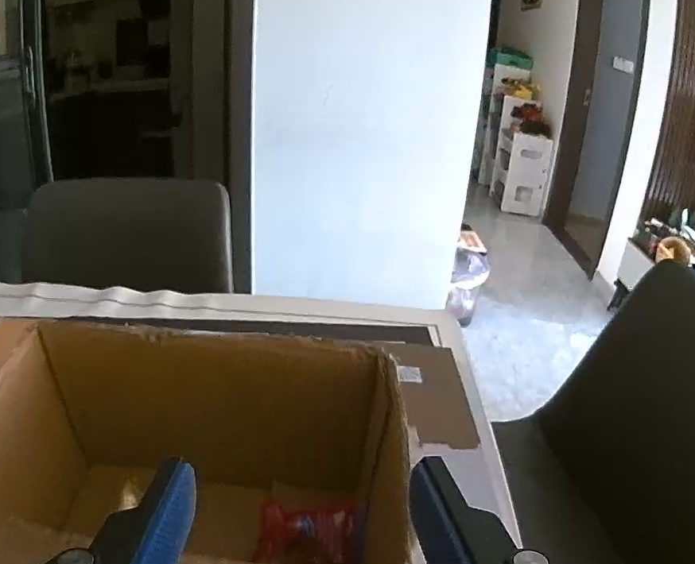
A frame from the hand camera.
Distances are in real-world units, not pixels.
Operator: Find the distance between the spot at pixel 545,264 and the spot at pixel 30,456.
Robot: Roughly 286.8cm.
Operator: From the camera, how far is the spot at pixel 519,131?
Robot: I'd say 325.2cm.
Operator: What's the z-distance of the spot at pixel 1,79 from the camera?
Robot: Maybe 126.2cm.
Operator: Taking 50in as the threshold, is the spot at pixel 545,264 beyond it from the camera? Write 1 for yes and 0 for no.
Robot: 1
